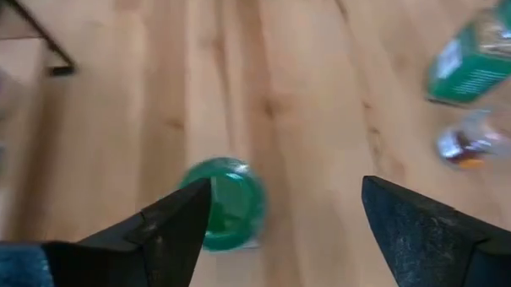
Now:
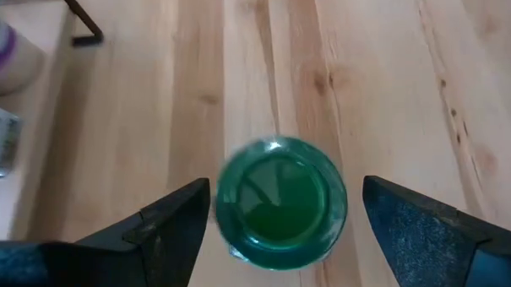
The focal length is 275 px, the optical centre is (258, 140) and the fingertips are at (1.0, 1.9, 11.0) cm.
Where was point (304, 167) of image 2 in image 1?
[235, 179]
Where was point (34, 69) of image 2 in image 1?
[14, 100]
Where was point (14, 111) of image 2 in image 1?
out of view
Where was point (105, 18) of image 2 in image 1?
[78, 50]
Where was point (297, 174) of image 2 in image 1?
[230, 184]
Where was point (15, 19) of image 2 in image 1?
out of view
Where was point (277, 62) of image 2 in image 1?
[233, 91]
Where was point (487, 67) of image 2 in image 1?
[400, 94]
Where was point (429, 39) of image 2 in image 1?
[356, 71]
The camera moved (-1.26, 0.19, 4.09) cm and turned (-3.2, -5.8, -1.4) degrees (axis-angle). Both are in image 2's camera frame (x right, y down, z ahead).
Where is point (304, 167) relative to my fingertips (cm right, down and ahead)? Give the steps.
Same point in image 1: (235, 179)
Lens distortion: small
Corrected for the turn = (235, 179) rotated by (3.2, 5.8, 1.4) degrees = (262, 163)
Parallax in x = 262 − 304 = -42 px
Pixels from centre = 262 − 258 = 4 px
Depth = (focal length × move right − pixels from centre × move ahead) ÷ parallax = (275 × (-1.26) − 4 × 4.09) ÷ (-42) = (-346.5 − 16.36) ÷ (-42) = -362.86 ÷ (-42) = 8.6 cm
Right of the camera = (x − centre x) × depth ÷ focal length = (304 − 258) × 8.6 ÷ 275 = 1.4 cm
Down from the camera = (y − centre y) × depth ÷ focal length = (167 − 140) × 8.6 ÷ 275 = 0.8 cm
From the fingertips = (right, down, depth) − fingertips = (1.4, 0.8, 8.6) − (1.0, 1.9, 11.0) = (0.4, -1.1, -2.4) cm
Between the fingers? maybe
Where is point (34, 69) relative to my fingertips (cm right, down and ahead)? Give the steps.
Same point in image 1: (14, 100)
Lens distortion: small
Corrected for the turn = (14, 100) rotated by (3.2, 5.8, 1.4) degrees = (59, 83)
Parallax in x = 59 − 34 = 25 px
Pixels from centre = 59 − 258 = -199 px
Depth = (focal length × move right − pixels from centre × move ahead) ÷ parallax = (275 × (-1.26) − (-199) × 4.09) ÷ 25 = (-346.5 − (-813.91)) ÷ 25 = 467.41 ÷ 25 = 18.7 cm
Right of the camera ≈ -15.5 cm
Down from the camera ≈ -4.9 cm
From the fingertips = (right, down, depth) − fingertips = (-15.5, -4.9, 18.7) − (1.0, 1.9, 11.0) = (-16.5, -6.8, 7.7) cm
Between the fingers? no
